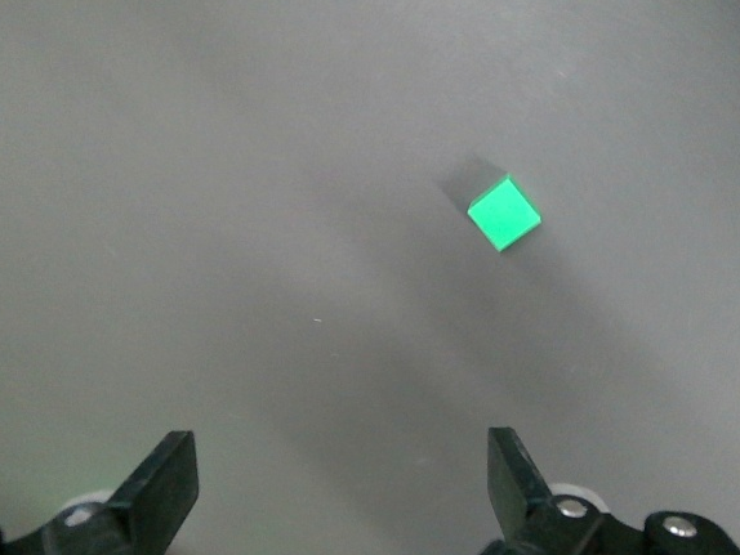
Input: Determine whether the point at <704, 314> is located at a distance greater than 0.2 m from the camera. True or false?
Output: True.
Input: Which is at a greater distance from the camera, the point at <536, 126> or the point at <637, 510>?
Output: The point at <637, 510>.
Input: If I'm looking through this camera, how far away is the point at <175, 31>, in metres?
Output: 0.378 m.
